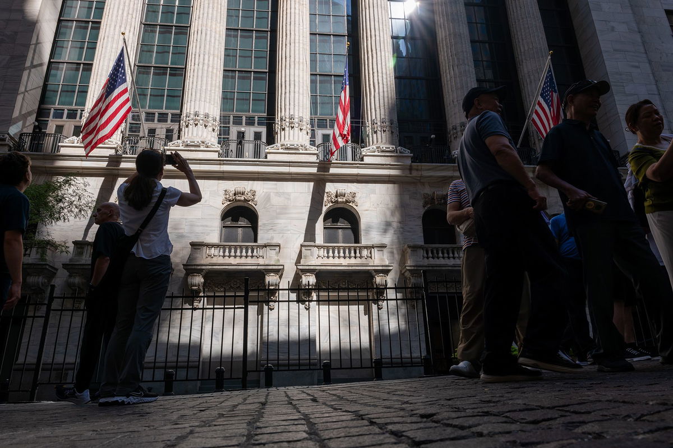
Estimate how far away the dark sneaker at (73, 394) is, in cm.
430.1
